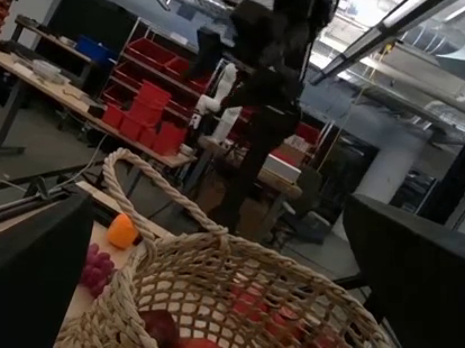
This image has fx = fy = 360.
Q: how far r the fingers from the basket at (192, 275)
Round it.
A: 38 cm
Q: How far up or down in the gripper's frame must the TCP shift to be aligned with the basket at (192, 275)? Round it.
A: 25 cm down
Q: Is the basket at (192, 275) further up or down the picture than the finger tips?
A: down
